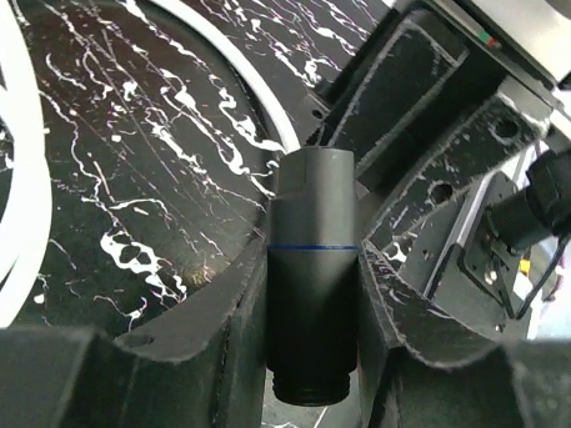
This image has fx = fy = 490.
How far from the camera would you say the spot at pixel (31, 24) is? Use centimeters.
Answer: 39.7 cm
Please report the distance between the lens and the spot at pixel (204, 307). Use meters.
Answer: 0.096 m
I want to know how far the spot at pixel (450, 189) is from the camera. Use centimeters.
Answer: 17.3 cm
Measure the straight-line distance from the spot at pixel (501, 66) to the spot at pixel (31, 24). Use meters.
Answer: 0.384 m
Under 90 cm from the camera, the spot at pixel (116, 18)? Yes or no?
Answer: Yes
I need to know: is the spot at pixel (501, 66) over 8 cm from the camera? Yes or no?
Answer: Yes
